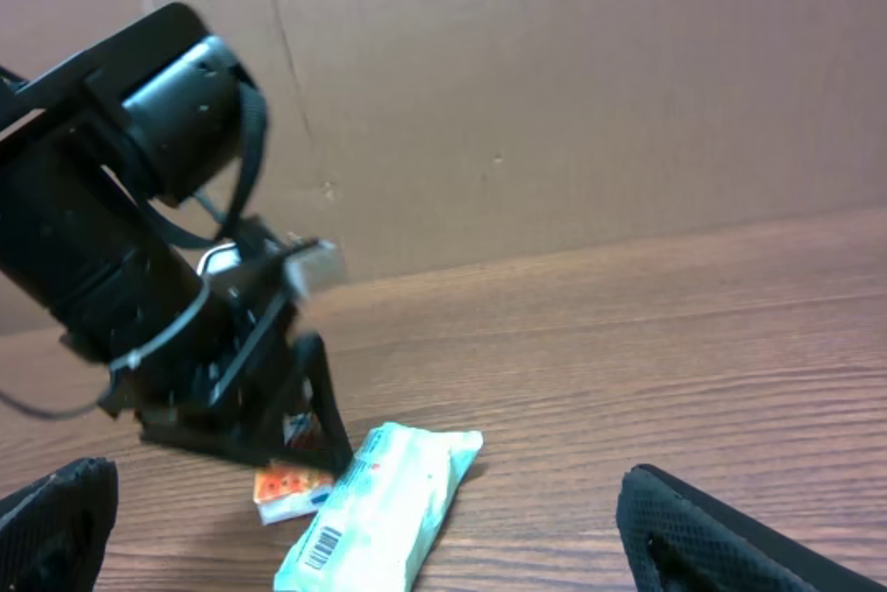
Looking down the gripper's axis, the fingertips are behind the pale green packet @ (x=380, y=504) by 0.155 m.
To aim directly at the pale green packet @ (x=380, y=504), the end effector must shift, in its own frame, down.
